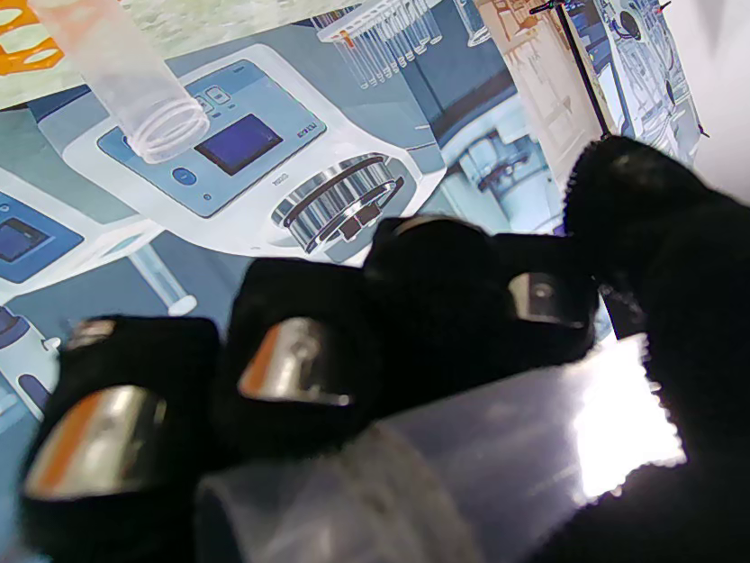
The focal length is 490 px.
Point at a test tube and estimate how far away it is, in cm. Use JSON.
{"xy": [153, 107], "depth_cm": 18.4}
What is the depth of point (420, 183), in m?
1.088
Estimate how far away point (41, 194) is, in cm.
55.3
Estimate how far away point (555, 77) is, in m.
2.741
